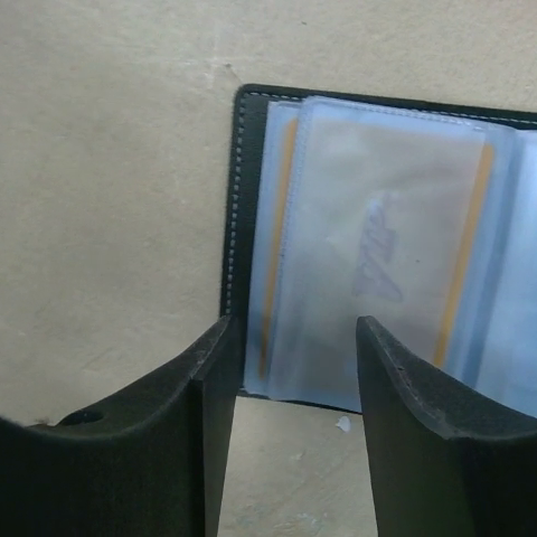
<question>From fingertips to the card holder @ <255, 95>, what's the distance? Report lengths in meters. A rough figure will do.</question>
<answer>My estimate: 0.07 meters.</answer>
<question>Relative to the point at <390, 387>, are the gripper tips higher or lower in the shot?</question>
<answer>In the shot, the gripper tips appear higher than the point at <390, 387>.</answer>
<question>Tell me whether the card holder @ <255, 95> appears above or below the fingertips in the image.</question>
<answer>The card holder @ <255, 95> appears above the fingertips in the image.</answer>
